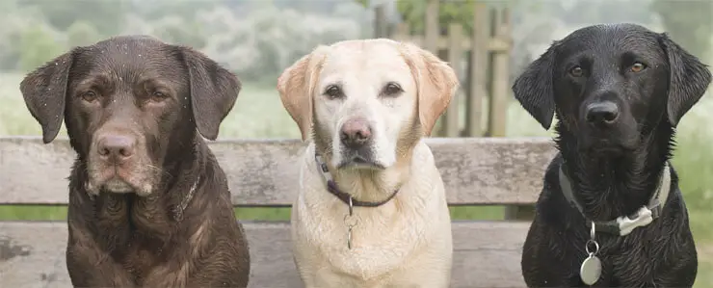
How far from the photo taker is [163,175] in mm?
2924

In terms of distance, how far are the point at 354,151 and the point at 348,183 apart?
294 millimetres

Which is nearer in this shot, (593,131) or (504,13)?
(593,131)

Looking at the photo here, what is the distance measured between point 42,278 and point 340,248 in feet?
5.19

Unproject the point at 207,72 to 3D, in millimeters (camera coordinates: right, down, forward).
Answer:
(-526, -252, 3006)

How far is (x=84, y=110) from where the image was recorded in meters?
2.86

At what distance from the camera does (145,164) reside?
110 inches

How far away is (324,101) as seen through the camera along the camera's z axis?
3037 mm

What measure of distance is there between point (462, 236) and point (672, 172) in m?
1.11

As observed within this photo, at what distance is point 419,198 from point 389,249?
0.73ft

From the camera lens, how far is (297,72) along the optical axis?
3152 mm

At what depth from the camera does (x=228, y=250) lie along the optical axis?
3.06 meters

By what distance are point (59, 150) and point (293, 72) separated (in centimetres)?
134

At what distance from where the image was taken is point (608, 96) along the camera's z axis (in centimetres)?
280

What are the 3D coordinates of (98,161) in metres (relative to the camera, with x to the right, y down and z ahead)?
(-0.83, 0.06, 2.74)

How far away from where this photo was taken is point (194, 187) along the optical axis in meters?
3.02

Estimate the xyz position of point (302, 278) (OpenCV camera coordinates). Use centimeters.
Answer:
(-21, 51, 322)

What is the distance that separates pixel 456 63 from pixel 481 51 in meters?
0.24

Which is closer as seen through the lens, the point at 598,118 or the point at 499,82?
the point at 598,118

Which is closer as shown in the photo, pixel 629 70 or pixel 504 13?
pixel 629 70

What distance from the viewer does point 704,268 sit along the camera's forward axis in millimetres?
4469
